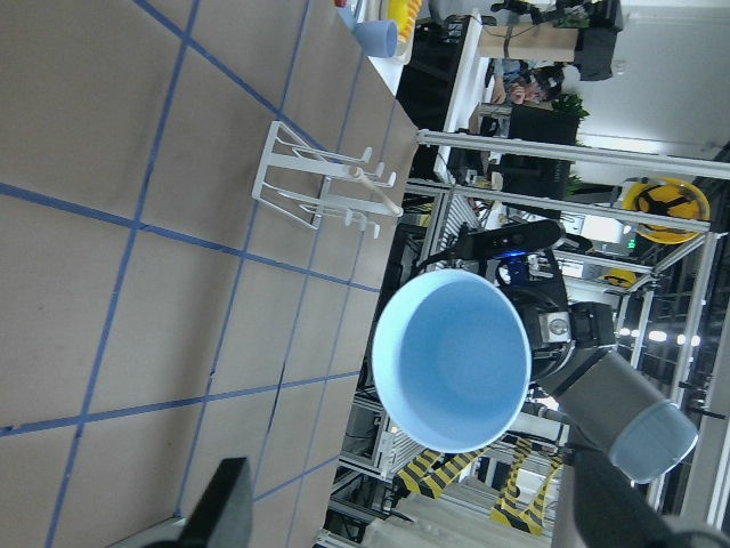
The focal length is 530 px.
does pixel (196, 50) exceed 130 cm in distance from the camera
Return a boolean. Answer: false
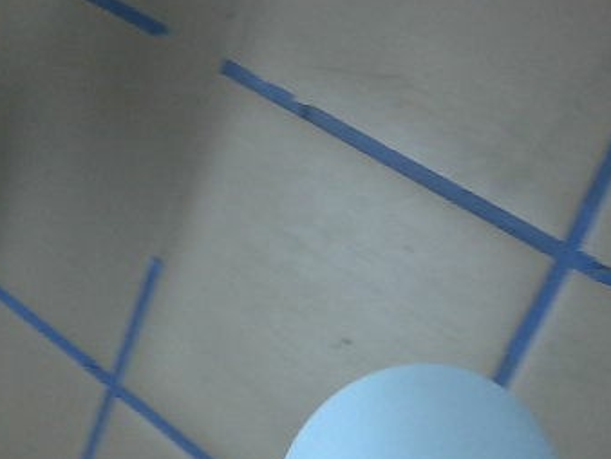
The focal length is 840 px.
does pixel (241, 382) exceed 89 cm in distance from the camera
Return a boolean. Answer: false
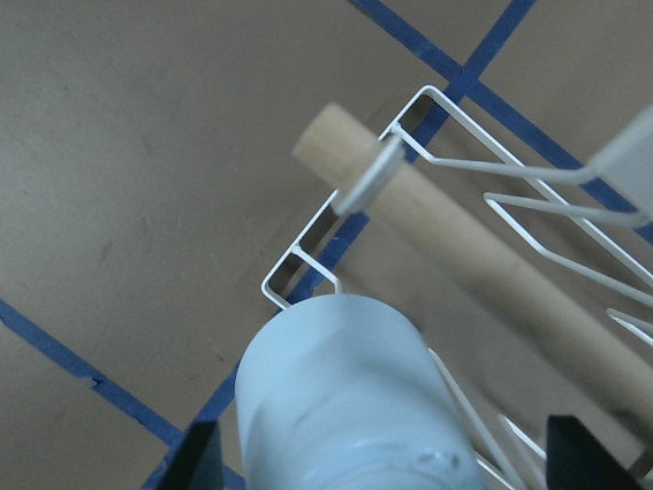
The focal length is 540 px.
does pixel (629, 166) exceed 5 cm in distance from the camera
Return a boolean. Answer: true
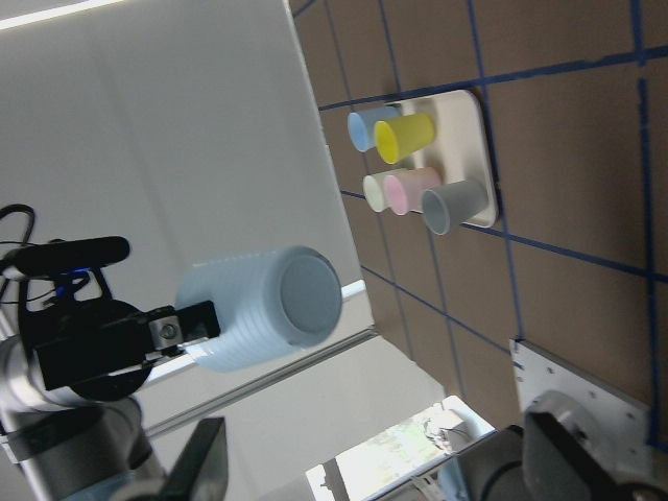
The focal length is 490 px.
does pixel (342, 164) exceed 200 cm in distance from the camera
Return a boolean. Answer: false
